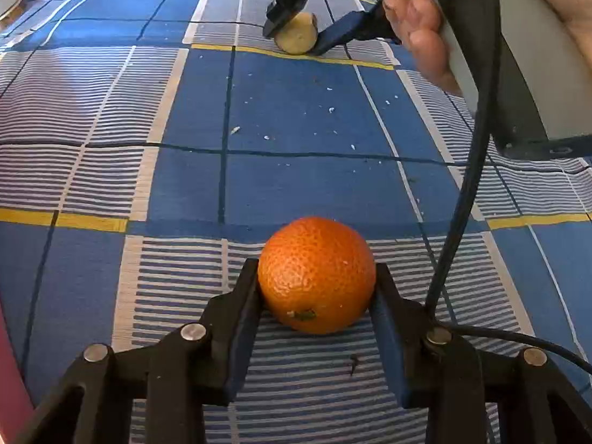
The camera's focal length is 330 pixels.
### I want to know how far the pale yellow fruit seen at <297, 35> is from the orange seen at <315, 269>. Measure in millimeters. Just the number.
192

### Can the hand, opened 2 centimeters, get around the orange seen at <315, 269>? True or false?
False

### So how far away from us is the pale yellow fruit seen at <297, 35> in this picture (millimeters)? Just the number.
230

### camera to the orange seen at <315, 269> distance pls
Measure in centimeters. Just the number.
9.6

